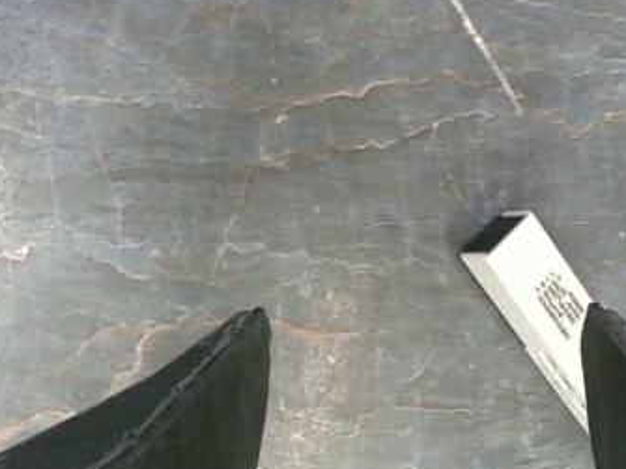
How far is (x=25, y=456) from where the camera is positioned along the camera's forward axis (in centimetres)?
8.9

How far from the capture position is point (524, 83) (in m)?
0.333

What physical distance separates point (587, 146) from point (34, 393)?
241mm

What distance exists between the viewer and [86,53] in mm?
293

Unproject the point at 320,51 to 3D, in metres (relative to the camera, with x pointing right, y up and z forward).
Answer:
(0.004, 0.070, 0.311)

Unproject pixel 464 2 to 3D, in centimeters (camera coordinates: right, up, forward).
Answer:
(6.2, 9.5, 32.3)

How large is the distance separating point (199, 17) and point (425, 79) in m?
0.090

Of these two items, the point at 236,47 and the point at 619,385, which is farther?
the point at 236,47

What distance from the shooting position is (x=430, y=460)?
0.338 metres

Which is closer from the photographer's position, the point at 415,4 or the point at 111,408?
the point at 111,408

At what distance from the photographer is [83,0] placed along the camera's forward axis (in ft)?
0.956

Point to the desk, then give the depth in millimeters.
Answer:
(4, 60), 287 millimeters

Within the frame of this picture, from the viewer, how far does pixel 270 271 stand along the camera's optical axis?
31.5 centimetres

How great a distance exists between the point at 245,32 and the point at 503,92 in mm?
109

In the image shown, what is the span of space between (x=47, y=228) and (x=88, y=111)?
43 mm

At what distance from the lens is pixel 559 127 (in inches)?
13.34

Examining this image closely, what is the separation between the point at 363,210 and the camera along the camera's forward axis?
1.054ft

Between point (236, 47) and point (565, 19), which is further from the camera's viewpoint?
point (565, 19)

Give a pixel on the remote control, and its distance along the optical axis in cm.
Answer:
(539, 301), 31.5 cm
